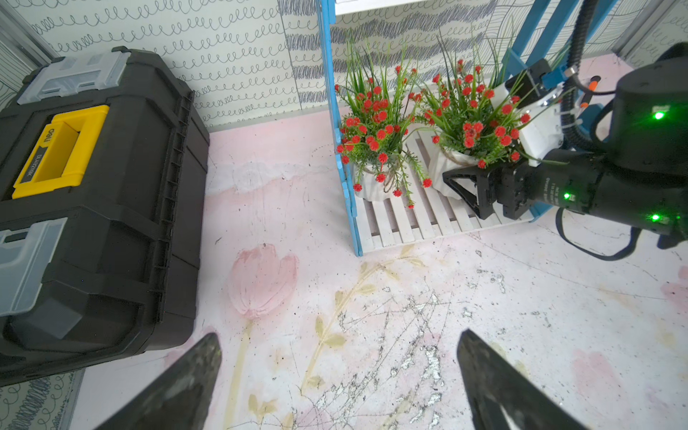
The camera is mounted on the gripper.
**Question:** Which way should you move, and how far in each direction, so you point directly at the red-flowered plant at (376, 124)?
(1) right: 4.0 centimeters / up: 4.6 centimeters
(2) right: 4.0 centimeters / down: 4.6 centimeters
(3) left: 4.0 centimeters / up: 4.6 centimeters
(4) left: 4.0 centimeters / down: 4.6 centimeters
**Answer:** 1

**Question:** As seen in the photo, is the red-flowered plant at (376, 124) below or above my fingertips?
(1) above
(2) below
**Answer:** 1

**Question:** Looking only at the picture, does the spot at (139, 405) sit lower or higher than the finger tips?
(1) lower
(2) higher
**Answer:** 1

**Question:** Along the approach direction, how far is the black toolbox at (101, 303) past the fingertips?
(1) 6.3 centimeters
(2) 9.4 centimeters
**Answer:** 2

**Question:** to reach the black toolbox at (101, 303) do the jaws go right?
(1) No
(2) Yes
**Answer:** 1

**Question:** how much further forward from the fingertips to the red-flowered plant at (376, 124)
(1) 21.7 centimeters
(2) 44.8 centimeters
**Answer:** 1

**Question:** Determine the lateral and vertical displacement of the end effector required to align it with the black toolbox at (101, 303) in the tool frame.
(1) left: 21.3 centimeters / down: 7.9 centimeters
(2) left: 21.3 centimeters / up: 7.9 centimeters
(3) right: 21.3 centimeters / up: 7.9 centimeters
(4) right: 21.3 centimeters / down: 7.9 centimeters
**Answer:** 1

